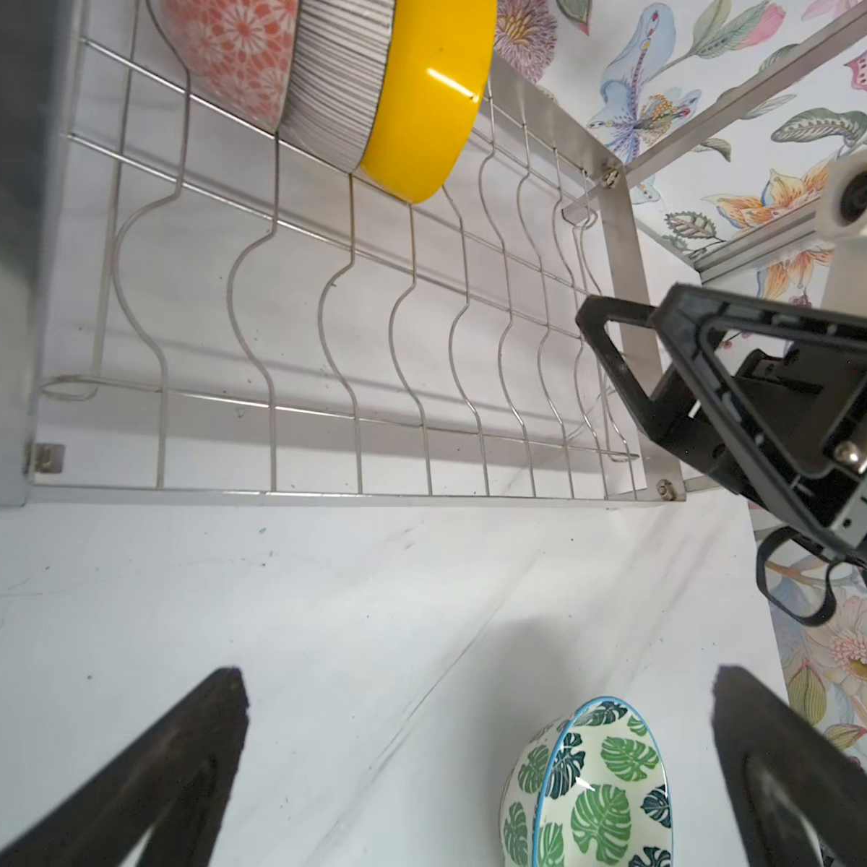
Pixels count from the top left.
Determine the lateral and vertical displacement of the end effector required to align it with the yellow bowl at 441,34 in the gripper's own frame. Round it.
Answer: Adjust 2 cm left and 13 cm up.
which direction should the robot hand go, and how much, to face the green leaf-print bowl at 586,799 straight on
Round it.
Answer: Needs 6 cm right and 24 cm down to point at the green leaf-print bowl at 586,799.
In this image, is the pink bowl at 230,37 less than 10 cm from the tips of the fingers?
Answer: no
How far ahead, along the approach direction, is the green leaf-print bowl at 586,799 from the gripper fingers? Round it.
Answer: Around 11 cm forward.
